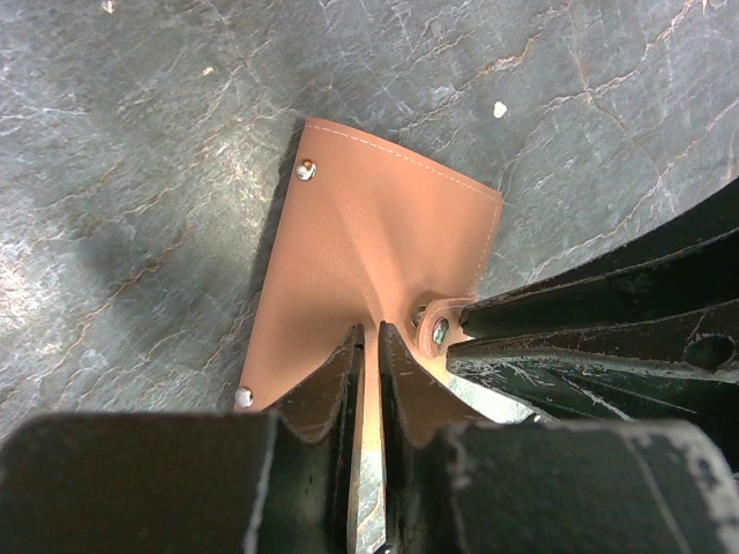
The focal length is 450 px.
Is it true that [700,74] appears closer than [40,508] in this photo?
No

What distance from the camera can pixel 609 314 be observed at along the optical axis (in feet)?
0.45

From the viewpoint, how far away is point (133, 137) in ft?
0.40

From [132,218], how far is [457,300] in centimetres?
10.9

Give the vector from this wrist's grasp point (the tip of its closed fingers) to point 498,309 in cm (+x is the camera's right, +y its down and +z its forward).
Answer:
(4.4, -0.9, 0.5)

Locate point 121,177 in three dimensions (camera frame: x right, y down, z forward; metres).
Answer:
(-0.069, -0.027, 0.121)

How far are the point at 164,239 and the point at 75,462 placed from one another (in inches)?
4.28

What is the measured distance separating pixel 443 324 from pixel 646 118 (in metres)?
0.17

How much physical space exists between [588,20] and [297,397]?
20.8 cm

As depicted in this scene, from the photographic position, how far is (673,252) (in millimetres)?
117

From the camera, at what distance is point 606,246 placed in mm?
239

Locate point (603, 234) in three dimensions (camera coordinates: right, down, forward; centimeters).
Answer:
(11.9, -2.3, 23.6)

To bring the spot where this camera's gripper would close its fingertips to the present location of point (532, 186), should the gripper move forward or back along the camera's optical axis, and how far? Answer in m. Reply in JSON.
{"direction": "forward", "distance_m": 0.052}

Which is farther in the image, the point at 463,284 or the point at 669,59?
the point at 669,59

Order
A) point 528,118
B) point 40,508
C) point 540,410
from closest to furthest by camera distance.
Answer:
point 40,508
point 540,410
point 528,118

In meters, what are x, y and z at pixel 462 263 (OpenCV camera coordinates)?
(0.032, -0.005, 0.168)

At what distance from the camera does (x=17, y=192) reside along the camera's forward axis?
11.0 cm

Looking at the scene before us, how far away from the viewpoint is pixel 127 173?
121mm

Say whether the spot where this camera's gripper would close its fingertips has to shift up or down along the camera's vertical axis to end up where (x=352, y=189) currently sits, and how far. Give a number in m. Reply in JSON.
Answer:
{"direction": "up", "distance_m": 0.047}

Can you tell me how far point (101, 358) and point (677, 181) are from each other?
0.30m

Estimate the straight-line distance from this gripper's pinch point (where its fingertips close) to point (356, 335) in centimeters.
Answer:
1.6

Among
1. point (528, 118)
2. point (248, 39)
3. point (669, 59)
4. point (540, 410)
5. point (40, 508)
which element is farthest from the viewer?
point (669, 59)

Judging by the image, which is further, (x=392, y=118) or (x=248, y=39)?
(x=392, y=118)

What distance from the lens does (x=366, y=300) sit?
149 millimetres

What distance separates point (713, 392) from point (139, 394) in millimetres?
159

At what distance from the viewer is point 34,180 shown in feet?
0.37

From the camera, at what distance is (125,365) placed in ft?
0.43
